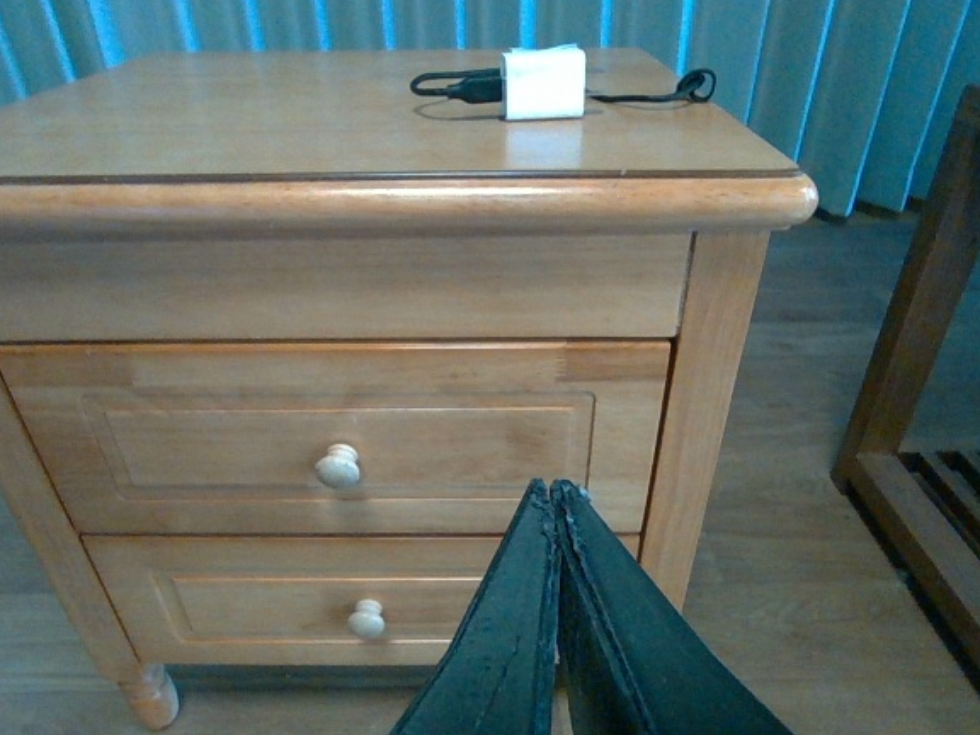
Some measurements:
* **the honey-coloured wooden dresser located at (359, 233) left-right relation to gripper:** left
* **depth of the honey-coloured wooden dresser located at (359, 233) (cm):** 32.3
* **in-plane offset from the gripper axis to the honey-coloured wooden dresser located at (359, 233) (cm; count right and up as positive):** (-6.5, -4.6)
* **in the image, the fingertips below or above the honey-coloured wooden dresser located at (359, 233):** below
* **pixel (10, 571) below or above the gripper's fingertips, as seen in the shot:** below
